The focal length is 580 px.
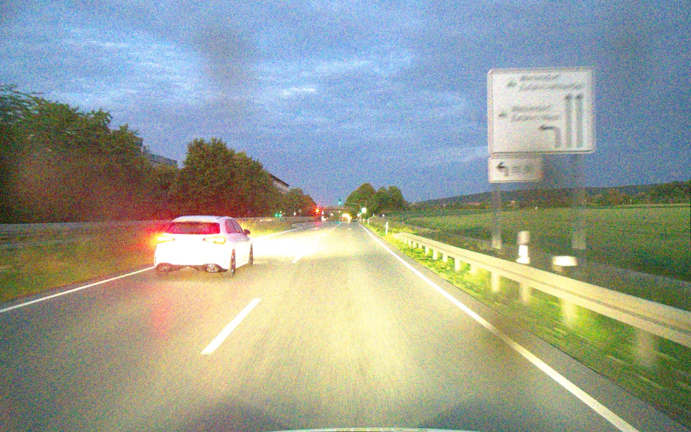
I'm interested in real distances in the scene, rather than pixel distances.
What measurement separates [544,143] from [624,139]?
6.05 ft

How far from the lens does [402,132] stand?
14.9 meters

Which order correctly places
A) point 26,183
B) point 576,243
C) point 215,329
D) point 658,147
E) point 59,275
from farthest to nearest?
1. point 26,183
2. point 576,243
3. point 658,147
4. point 59,275
5. point 215,329

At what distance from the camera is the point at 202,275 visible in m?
12.2

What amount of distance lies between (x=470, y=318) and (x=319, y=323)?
2.23 meters

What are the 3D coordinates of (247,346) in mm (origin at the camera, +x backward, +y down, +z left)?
(-6732, 1480, 1198)

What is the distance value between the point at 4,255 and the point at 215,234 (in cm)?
499

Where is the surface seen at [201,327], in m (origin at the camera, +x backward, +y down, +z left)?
(-7.77, 1.46, 2.00)

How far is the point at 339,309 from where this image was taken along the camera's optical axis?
30.9 ft

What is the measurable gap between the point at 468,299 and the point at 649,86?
7.17 metres

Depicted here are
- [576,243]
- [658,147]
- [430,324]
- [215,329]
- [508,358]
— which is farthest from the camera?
[576,243]

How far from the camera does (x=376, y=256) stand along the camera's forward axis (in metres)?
21.5

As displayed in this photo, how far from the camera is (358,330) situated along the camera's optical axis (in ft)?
25.2

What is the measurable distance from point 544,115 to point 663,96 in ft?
8.69

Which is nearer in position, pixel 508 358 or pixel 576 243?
pixel 508 358

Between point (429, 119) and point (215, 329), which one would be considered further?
point (429, 119)

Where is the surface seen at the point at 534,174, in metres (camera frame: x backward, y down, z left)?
(-14.33, -0.91, -4.51)

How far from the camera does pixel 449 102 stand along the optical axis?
48.1 ft

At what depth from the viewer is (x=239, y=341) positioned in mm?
7021

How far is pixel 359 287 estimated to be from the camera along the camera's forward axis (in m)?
12.2

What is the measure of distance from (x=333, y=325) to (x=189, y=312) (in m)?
2.44

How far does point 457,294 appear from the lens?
11253 mm
